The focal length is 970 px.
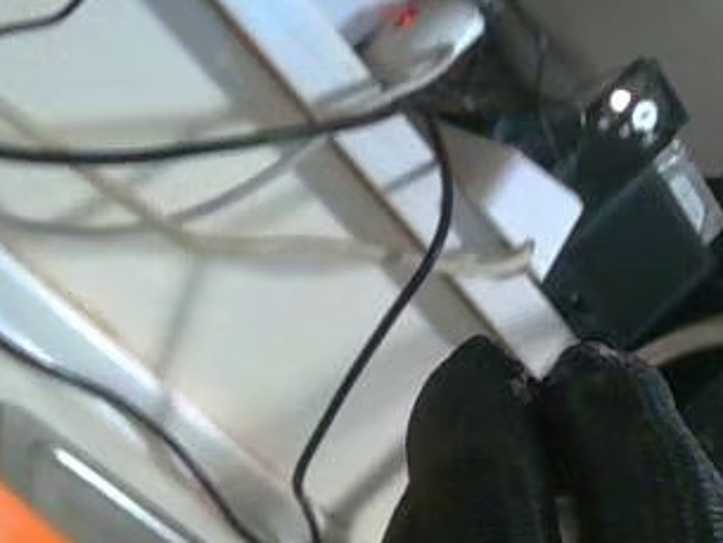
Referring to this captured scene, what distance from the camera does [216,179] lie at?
0.534 meters

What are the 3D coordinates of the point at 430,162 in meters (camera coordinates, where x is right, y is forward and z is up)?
(0.040, 0.538, 0.060)

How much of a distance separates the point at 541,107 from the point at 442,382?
0.508 m

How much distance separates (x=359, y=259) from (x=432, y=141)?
0.087 m

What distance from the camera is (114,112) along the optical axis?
508mm

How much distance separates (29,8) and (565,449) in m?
0.459

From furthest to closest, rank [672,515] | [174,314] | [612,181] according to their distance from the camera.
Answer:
[612,181], [174,314], [672,515]

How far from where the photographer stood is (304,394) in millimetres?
602

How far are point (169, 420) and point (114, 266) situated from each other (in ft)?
0.322

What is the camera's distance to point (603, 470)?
0.070 meters

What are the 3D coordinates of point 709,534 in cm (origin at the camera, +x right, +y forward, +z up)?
(2.4, 6.1, -1.8)

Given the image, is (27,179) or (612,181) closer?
(27,179)

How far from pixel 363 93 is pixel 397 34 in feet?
0.190

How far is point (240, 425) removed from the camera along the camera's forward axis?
0.598m

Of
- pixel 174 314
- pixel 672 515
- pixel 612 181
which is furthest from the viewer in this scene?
pixel 612 181

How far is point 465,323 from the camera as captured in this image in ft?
2.009

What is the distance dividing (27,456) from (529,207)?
29.2 cm

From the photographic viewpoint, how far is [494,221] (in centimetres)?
53.9

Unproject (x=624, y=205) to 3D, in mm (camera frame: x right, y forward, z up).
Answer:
(202, 720, 51)

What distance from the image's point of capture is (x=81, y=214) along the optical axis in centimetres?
52.3

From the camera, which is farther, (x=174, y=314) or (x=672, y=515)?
(x=174, y=314)

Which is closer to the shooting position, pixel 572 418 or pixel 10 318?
pixel 572 418

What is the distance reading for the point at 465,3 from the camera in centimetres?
54.5
